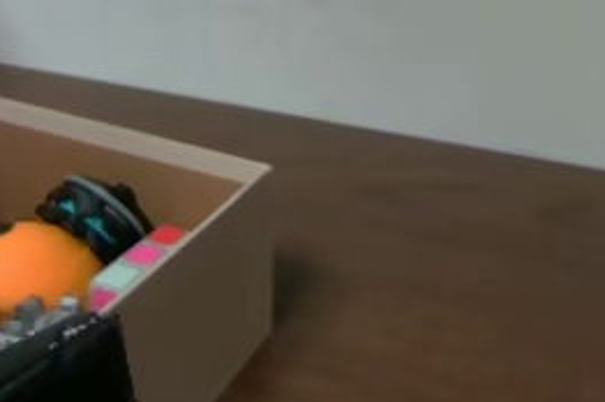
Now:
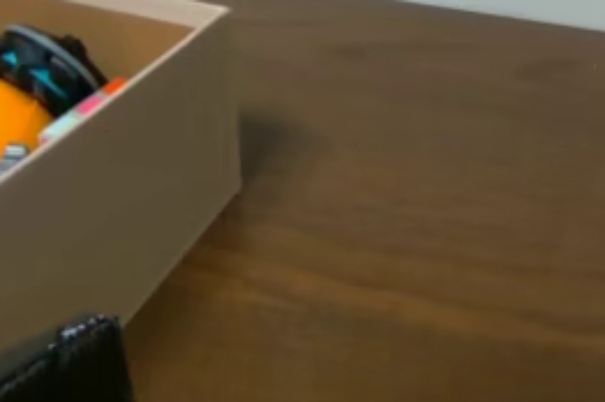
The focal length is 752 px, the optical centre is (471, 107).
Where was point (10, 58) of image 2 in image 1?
[68, 207]
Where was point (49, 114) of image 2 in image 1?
[99, 261]
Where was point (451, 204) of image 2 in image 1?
[470, 352]
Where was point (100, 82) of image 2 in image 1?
[147, 228]
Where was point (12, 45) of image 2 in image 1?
[71, 194]
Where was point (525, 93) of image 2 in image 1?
[544, 237]
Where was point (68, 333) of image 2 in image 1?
on the gripper
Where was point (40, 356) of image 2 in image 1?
on the gripper
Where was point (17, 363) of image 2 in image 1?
on the gripper
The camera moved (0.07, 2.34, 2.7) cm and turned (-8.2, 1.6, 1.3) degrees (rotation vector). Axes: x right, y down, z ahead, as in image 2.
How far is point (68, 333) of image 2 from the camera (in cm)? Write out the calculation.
Match in image 1: it moves with the camera, so can't triangulate
Depth by eye ≈ 8.9 cm
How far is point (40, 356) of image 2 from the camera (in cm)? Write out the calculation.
Match in image 1: it moves with the camera, so can't triangulate
Depth by eye ≈ 8.2 cm
